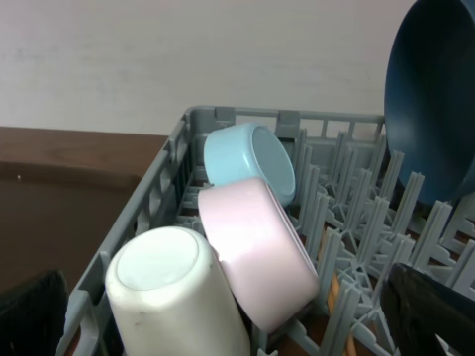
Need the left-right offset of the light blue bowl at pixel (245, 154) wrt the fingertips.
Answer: 2.4 centimeters right, more or less.
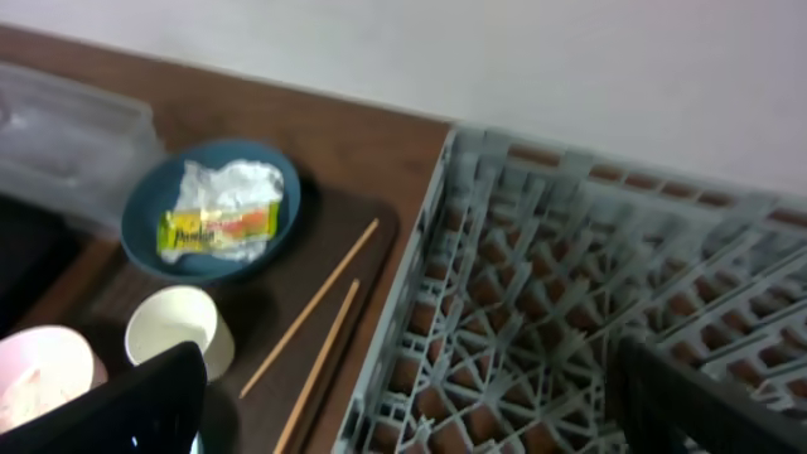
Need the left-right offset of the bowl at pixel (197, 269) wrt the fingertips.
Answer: 23.5 centimeters left, more or less.
